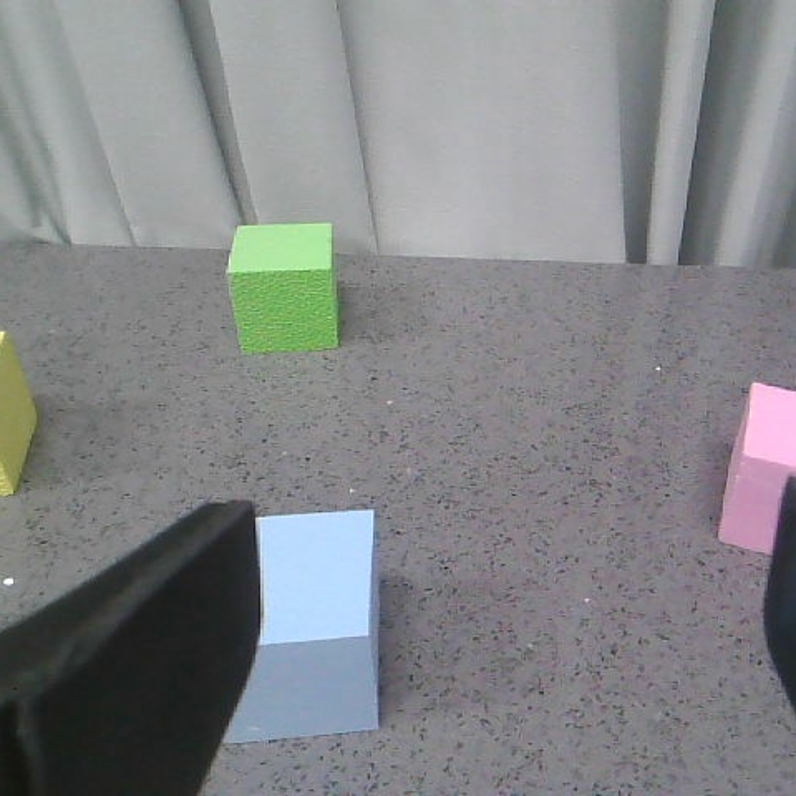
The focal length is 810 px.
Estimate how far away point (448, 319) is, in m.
0.567
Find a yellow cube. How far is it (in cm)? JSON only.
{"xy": [2, 410], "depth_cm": 41.2}
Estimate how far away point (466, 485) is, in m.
0.436
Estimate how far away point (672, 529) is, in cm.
41.5
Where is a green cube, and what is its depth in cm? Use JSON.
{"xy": [284, 286], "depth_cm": 49.8}
